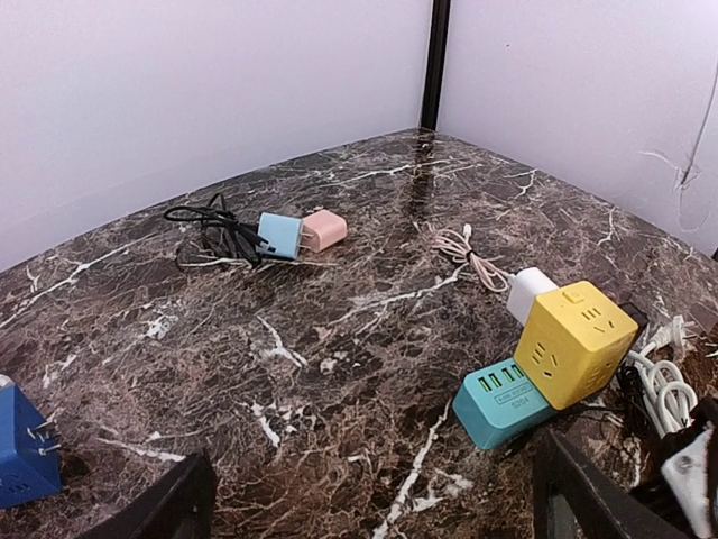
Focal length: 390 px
Operator: Along the camera's left-right direction, which way would the yellow cube socket at (574, 343) have to move to get closer to the pink charger at (325, 229): right or left? Format: JSON
Robot: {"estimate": "left"}
Operator: If the picture were flipped upside down, would the pink charger at (325, 229) be above the teal USB block at (505, 402)? Format: JSON
Robot: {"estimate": "no"}
Operator: Wedging a spacer between the yellow cube socket at (574, 343) and the pink charger at (325, 229), should it be placed just right or left of the yellow cube socket at (574, 343) in the image? Format: JSON
Robot: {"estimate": "left"}
Operator: If the teal USB block at (505, 402) is dragged toward the light blue charger at (281, 236), which side of the teal USB block at (505, 402) trails, left or right? Format: JSON
Robot: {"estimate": "right"}
Operator: Would it be a mistake to describe the teal USB block at (505, 402) as being to the left of the light blue charger at (281, 236) in this photo? Format: JSON
Robot: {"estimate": "yes"}
